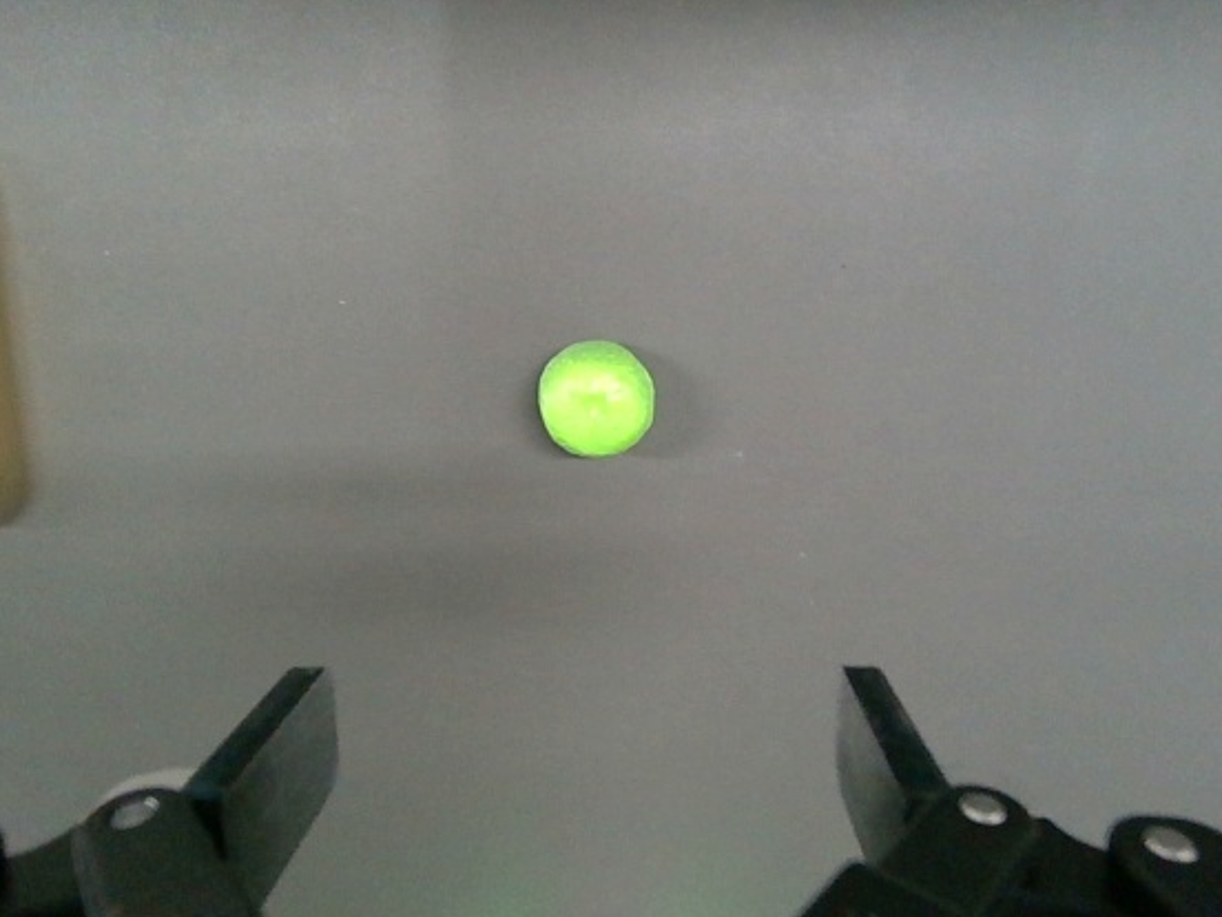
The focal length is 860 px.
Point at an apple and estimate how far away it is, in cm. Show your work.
Position in the image: (596, 402)
Opposite edges: (536, 398), (656, 398)
Apparent span = 656 - 536 = 120 px
True span ≈ 7.4 cm
Depth = focal length * true span / apparent span = 860 * 7.4 / 120 = 53.0 cm
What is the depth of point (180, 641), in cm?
63.2
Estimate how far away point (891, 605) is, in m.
0.616
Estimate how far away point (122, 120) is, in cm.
56.4
